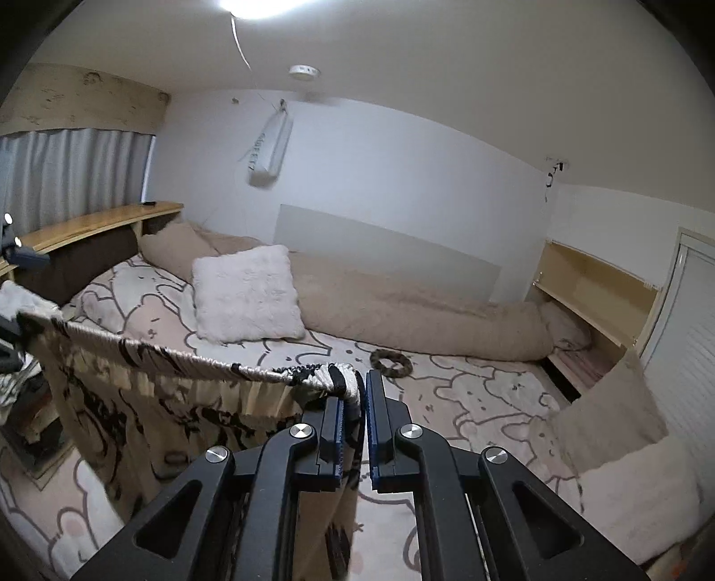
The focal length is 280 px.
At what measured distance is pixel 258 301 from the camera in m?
0.905

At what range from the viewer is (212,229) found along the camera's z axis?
1.234m

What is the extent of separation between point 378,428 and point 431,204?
1.286 meters

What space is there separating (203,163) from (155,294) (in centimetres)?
75.0

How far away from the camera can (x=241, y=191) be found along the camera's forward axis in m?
1.166

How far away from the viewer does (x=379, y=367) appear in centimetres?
92.4

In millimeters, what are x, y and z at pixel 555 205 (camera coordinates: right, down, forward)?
(1082, -562, 1170)

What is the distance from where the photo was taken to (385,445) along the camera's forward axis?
7.6 centimetres

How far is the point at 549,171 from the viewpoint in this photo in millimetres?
1045

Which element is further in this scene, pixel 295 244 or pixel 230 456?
pixel 295 244

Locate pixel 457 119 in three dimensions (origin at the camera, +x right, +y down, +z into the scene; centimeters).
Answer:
(41.7, -79.9, 92.3)

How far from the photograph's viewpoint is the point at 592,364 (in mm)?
918

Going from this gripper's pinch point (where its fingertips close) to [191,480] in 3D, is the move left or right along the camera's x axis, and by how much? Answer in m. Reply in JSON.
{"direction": "left", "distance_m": 0.045}

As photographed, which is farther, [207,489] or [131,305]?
[131,305]

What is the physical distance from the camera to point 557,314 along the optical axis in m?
1.180

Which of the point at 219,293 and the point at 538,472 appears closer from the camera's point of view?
the point at 538,472

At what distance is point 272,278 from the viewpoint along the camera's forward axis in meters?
0.949

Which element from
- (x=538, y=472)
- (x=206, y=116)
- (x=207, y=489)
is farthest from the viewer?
(x=206, y=116)

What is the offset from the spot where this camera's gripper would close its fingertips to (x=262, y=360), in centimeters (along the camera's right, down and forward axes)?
(-31.1, 13.5, 70.1)

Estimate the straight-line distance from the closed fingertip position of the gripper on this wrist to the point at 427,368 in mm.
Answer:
933

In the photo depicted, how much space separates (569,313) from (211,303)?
164.9 cm

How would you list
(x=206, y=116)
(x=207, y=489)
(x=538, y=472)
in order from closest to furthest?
(x=207, y=489) → (x=538, y=472) → (x=206, y=116)

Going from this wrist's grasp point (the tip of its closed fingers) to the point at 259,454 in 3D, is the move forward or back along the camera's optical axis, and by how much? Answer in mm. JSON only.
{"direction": "back", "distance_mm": 59}

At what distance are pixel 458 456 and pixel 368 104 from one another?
4.451ft

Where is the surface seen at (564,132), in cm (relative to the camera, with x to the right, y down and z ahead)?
(68.0, -57.9, 58.7)

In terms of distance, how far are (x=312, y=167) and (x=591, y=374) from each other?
1.591 m

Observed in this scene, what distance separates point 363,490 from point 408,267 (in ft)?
3.412
